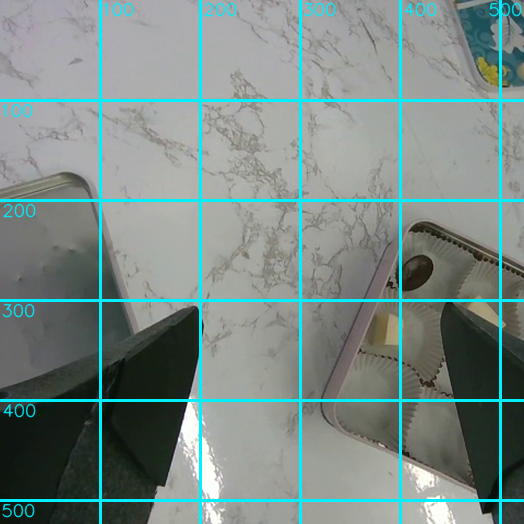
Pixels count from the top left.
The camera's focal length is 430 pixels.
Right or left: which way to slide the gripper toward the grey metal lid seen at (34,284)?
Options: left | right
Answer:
left
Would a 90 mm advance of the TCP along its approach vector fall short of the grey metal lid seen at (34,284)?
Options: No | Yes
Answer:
Yes
